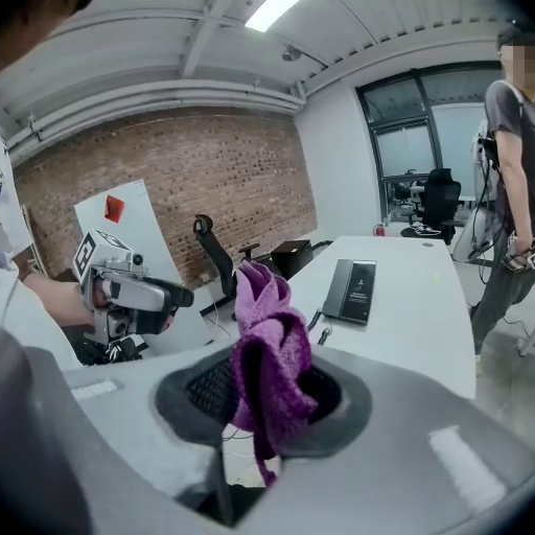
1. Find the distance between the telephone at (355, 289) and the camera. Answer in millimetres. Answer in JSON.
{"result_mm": 378}
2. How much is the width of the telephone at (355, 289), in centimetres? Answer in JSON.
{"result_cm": 11.4}
